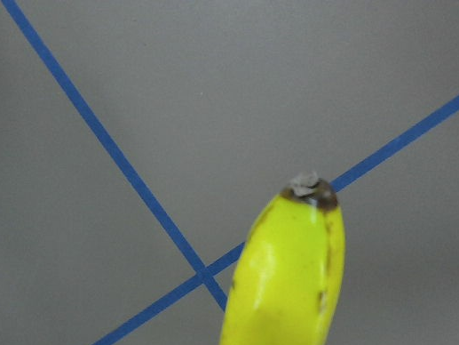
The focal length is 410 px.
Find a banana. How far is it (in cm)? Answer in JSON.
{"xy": [288, 273], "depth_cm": 12.3}
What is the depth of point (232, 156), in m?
0.342
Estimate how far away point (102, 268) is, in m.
0.360
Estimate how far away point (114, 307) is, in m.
0.363
